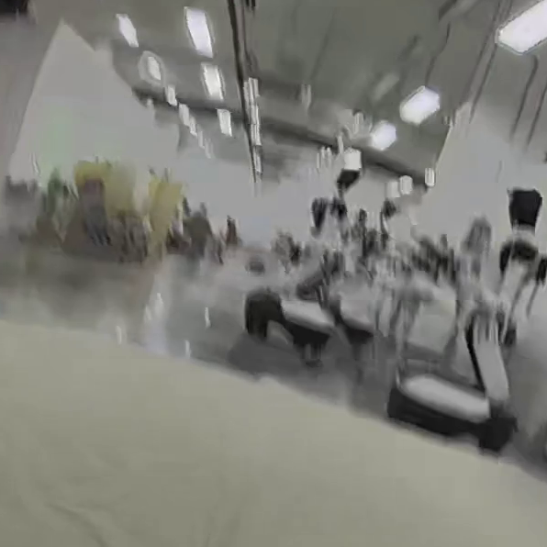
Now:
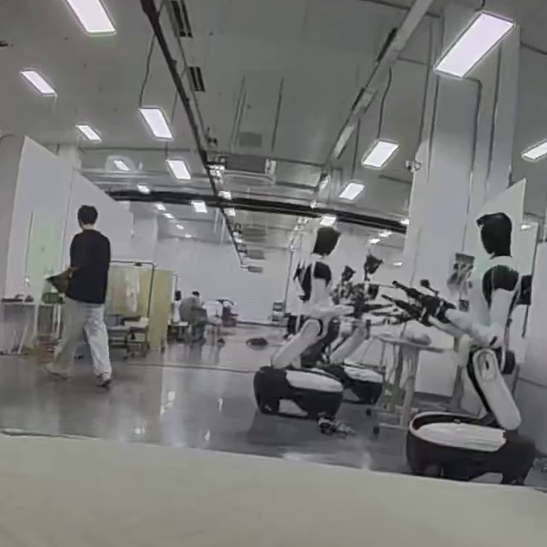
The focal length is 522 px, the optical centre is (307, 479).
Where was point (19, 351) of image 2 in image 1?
[15, 234]
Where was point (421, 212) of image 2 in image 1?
[448, 171]
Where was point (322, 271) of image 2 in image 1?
[338, 208]
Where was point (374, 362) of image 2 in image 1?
[371, 307]
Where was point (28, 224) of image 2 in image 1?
[46, 111]
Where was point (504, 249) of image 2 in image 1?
[529, 224]
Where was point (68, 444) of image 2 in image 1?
[42, 334]
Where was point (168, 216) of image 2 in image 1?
[190, 125]
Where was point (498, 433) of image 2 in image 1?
[484, 402]
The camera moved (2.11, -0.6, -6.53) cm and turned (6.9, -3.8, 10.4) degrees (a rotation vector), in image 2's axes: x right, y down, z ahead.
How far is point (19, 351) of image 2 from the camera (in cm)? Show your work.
In image 1: (15, 234)
Lens distortion: too large to triangulate
Depth: about 658.7 cm
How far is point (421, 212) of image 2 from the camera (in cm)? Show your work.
In image 1: (448, 171)
Lens distortion: too large to triangulate
Depth: about 589.4 cm
